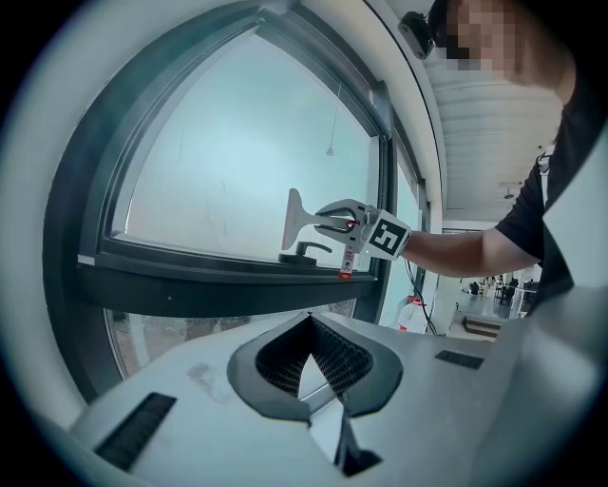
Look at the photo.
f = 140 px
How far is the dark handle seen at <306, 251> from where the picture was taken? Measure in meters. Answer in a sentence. From where the picture was taken, the dark handle seen at <306, 251> is about 0.391 meters away.
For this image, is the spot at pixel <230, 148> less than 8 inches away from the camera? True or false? False
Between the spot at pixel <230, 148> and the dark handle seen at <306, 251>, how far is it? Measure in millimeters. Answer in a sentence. Measured in 3D, the distance from the dark handle seen at <306, 251> to the spot at pixel <230, 148> is 316 millimeters.
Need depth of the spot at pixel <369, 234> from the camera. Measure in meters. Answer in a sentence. The spot at pixel <369, 234> lies at roughly 0.273 meters from the camera.
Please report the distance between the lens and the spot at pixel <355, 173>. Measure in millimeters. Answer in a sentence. Relative to the camera, the spot at pixel <355, 173> sits at a depth of 563 millimeters.
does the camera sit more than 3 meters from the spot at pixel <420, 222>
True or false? False
